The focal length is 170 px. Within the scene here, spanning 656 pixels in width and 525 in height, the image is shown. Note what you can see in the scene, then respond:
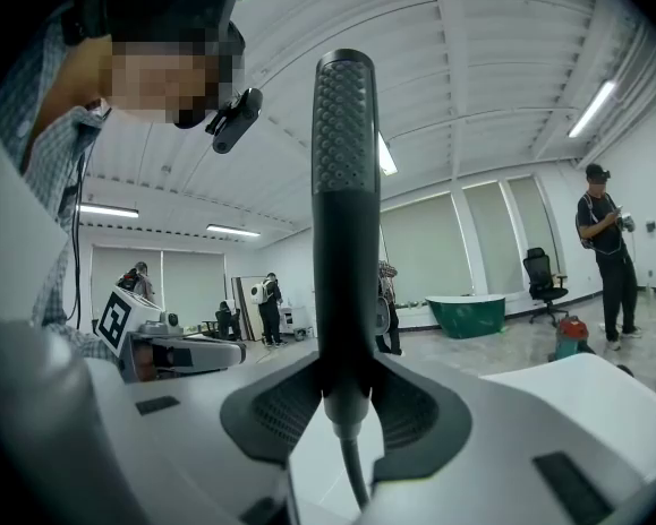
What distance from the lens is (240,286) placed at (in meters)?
4.867

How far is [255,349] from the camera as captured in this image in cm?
371.6

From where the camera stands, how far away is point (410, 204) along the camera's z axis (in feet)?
11.551

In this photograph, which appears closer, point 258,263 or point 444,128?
point 444,128

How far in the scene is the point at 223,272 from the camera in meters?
4.902

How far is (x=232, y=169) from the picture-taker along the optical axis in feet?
7.858

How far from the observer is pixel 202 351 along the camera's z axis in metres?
0.148

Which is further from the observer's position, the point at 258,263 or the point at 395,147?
the point at 258,263

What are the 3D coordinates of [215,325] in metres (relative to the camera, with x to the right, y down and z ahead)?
(-2.916, 1.583, 3.907)

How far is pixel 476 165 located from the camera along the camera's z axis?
95.77 inches

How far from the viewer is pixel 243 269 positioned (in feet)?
17.431

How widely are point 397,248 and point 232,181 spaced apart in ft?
11.582

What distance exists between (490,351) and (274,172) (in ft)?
13.763

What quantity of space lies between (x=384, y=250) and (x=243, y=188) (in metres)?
3.216

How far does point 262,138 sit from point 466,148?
3290mm

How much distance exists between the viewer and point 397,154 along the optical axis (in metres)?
2.509

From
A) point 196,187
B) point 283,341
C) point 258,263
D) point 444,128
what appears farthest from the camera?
point 258,263

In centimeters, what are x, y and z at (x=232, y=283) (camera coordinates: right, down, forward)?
(-284.3, 60.5, 481.3)

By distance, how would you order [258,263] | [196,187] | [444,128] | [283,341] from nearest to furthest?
[444,128] → [196,187] → [283,341] → [258,263]

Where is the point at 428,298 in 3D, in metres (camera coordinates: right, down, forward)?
(1.820, 0.646, 2.752)

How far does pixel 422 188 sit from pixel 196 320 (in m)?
6.558

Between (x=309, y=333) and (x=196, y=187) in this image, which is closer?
(x=196, y=187)

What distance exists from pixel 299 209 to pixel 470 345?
434.5 centimetres
